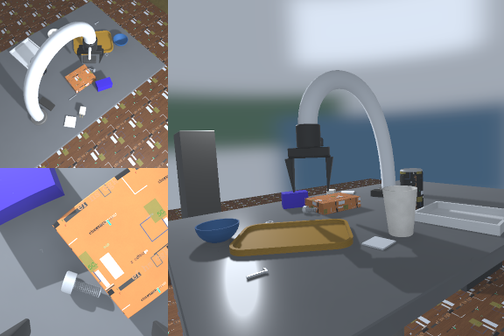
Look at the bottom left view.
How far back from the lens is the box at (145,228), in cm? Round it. 16
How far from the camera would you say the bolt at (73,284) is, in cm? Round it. 19
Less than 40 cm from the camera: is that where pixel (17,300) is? yes
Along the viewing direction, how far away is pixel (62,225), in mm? 167
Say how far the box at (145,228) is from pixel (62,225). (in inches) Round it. 3
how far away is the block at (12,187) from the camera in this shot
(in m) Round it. 0.15
